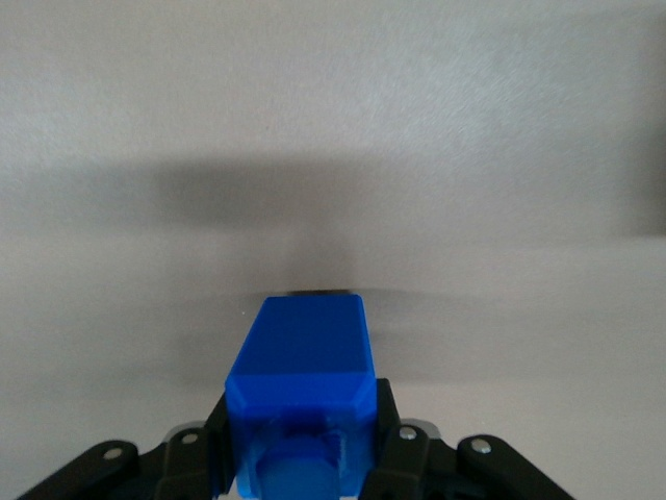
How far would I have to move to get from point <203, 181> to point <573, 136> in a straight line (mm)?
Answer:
168
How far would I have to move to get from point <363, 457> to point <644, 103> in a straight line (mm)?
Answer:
186
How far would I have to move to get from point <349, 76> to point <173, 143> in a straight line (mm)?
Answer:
83
